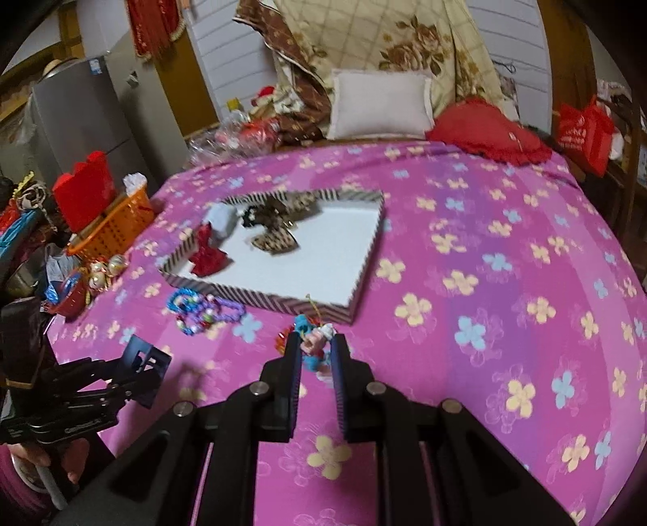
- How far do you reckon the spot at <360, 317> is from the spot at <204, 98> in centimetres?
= 147.5
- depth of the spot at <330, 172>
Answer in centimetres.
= 51.2
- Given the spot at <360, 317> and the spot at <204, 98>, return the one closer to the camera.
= spot at <360, 317>
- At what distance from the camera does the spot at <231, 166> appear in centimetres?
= 80.3
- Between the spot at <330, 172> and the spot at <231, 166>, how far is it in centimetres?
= 47.7
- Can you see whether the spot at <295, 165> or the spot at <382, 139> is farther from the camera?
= spot at <382, 139>
